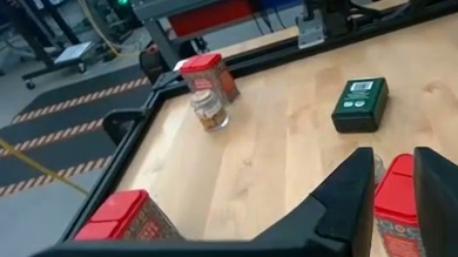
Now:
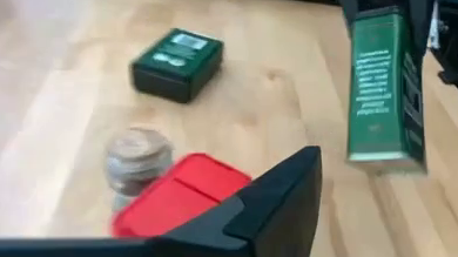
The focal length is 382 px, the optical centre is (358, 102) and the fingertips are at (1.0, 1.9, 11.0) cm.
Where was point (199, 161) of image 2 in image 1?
[403, 158]
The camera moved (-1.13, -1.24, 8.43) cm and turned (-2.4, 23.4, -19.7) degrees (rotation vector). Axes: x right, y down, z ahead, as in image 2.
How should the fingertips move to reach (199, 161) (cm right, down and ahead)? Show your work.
Same point in image 1: (403, 158)
Lens distortion: small
With the camera's turn undone = (403, 158) rotated by (2.4, -23.4, 19.7) degrees = (227, 129)
Shift in y = 129 - 161 = -32 px
Pixels from centre = 129 - 102 = 27 px
Depth = (focal length * move down - pixels from centre * move ahead) / shift = (382 * (-1.24) - 27 * 8.43) / (-32) = (-473.68 - 227.61) / (-32) = -701.29 / (-32) = 21.9 cm
Right of the camera = (x - centre x) * depth / focal length = (199 - 358) * 21.9 / 382 = -9.1 cm
Down from the camera = (y - centre y) * depth / focal length = (161 - 102) * 21.9 / 382 = 3.4 cm
From the fingertips = (right, down, depth) - fingertips = (-9.1, 3.4, 21.9) - (1.0, 1.9, 11.0) = (-10.1, 1.5, 10.9) cm
Is that point where the fingertips would close? no
